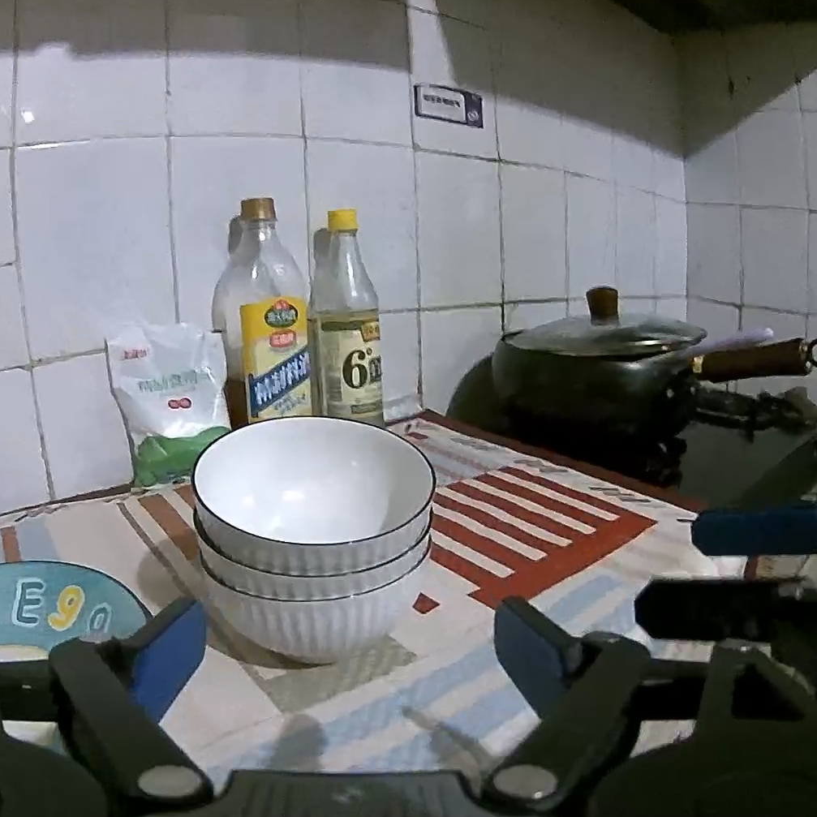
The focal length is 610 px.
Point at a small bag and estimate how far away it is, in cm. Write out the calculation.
Location: (167, 372)
Opposite edges: (160, 325), (187, 475)
Size in the image = √((187 − 160)² + (475 − 325)²) = 152 px
Physical size ≈ 14.6 cm
Depth = focal length × physical size ÷ size in the image = 610 × 14.6 ÷ 152 = 58.6 cm
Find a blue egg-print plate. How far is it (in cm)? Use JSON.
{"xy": [19, 603], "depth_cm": 29.3}
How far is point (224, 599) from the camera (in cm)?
27.6
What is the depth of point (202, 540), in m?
0.276
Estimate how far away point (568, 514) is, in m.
0.457
